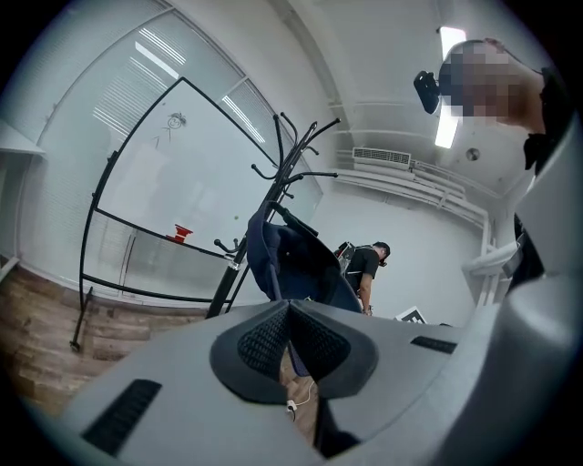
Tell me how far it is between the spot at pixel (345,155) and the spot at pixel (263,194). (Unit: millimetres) ~2107 millimetres
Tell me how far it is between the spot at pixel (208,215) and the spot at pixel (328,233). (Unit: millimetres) ~1910 millimetres
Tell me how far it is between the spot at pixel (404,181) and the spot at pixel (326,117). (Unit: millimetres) ~1544 millimetres
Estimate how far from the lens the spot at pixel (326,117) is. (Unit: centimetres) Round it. ~177 centimetres
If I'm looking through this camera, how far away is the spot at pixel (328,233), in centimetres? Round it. ~230 centimetres
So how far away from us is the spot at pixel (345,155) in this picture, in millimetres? ~2294 millimetres
